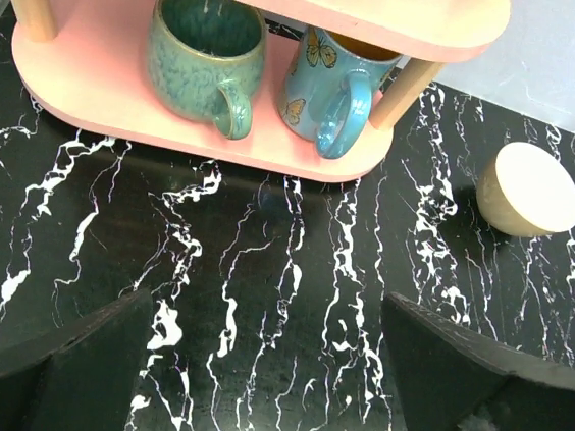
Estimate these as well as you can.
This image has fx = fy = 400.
Which way does the white bowl at (529, 189) need to move, left or right, to be horizontally centred in the photo?
Answer:
Left
In this gripper camera view, is the white bowl at (529, 189) too wide to fit between fingers that open to 3 inches?
Answer:
Yes
